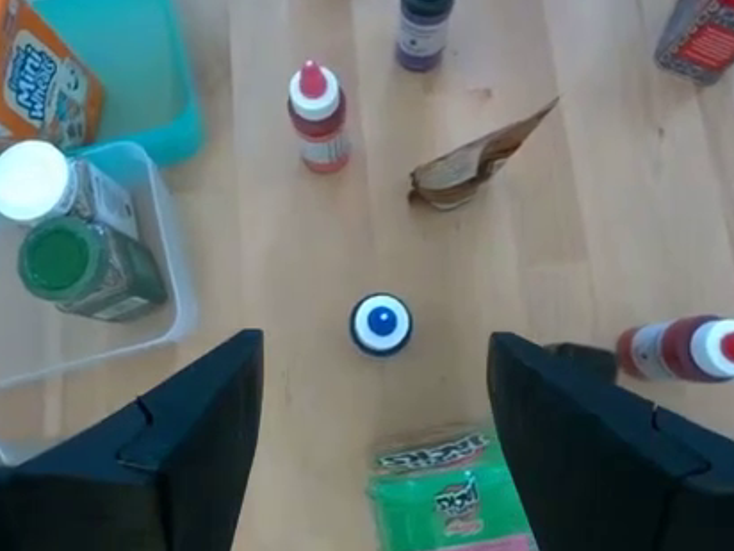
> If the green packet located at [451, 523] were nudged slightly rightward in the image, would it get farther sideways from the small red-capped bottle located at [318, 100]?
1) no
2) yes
2
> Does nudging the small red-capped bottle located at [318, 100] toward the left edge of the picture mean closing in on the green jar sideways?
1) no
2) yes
2
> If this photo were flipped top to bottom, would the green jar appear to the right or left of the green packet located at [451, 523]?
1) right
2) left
2
